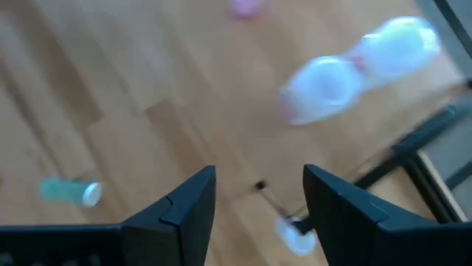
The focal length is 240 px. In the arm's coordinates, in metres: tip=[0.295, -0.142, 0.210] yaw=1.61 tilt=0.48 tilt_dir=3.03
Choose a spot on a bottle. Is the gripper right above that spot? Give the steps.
Bottle: at (400, 55)
Going straight down, the gripper lands at: (235, 165)
Gap right in the image: about 0.089 m
Gap up in the image: about 0.071 m
Image right, in the arm's axes = (cos(yaw), sin(yaw)) = (cos(1.61), sin(1.61)) = (-0.039, 0.999)
Image up, in the arm's axes = (-sin(yaw), cos(yaw)) = (-0.999, -0.039)
Move = gap right * image right + gap up * image up = 0.089 * (-0.039, 0.999) + 0.071 * (-0.999, -0.039) = (-0.074, 0.086) m
Goal = tip + move = (0.295, -0.142) + (-0.074, 0.086) = (0.221, -0.056) m
Distance to move = sqrt((-0.074)^2 + 0.086^2) = 0.113 m
Lined up (within 0.02 m)? 0.113 >= 0.02, so no
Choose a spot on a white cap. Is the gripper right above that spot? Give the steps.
White cap: at (92, 193)
Going straight down, the gripper lands at: (235, 165)
Gap right in the image: about -0.174 m
Gap up in the image: about -0.034 m
Image right, in the arm's axes = (cos(yaw), sin(yaw)) = (cos(1.61), sin(1.61)) = (-0.039, 0.999)
Image up, in the arm's axes = (-sin(yaw), cos(yaw)) = (-0.999, -0.039)
Move = gap right * image right + gap up * image up = -0.174 * (-0.039, 0.999) + (-0.034) * (-0.999, -0.039) = (0.041, -0.172) m
Goal = tip + move = (0.295, -0.142) + (0.041, -0.172) = (0.336, -0.314) m
Distance to move = sqrt(0.041^2 + (-0.172)^2) = 0.177 m
Lined up (within 0.02 m)? 0.177 >= 0.02, so no
